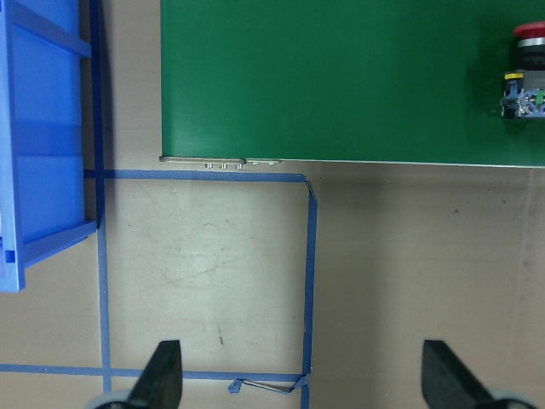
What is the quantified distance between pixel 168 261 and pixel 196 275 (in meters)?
0.036

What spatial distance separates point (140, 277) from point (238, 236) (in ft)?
0.411

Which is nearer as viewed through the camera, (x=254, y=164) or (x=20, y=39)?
(x=20, y=39)

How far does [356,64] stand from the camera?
0.356 metres

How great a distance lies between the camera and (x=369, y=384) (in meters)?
0.472

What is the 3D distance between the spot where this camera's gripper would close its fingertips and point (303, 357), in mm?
331

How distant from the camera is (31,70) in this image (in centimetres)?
33.6

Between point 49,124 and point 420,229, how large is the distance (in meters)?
0.395

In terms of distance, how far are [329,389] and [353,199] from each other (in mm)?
231

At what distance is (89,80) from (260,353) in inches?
14.26

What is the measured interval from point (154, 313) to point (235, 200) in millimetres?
166

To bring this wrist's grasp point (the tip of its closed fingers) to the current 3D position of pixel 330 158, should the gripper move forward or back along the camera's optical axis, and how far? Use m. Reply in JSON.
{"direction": "forward", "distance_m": 0.206}

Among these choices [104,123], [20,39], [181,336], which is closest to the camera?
[20,39]

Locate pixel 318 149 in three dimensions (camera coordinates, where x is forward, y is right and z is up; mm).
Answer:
(365, 40, 52)

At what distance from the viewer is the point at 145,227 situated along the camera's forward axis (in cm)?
45.0

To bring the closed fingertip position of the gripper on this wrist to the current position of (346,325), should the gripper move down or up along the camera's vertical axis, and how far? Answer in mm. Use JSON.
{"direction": "down", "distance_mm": 82}

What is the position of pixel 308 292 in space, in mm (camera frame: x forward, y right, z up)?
(457, 39, -100)

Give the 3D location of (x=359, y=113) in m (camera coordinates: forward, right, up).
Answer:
(0.361, 0.078, 0.085)

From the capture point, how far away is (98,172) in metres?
0.441

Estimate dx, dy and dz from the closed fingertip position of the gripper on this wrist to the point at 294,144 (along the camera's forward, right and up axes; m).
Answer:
(0.205, 0.006, 0.115)

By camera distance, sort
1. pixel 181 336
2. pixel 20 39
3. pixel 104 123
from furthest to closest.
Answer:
pixel 181 336 > pixel 104 123 > pixel 20 39

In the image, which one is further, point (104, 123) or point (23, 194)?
point (104, 123)

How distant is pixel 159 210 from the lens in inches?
17.58

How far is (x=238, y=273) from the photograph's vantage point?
45.5cm

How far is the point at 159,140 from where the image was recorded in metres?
0.435

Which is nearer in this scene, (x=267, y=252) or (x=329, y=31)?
(x=329, y=31)

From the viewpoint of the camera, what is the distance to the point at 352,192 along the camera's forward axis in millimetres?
440
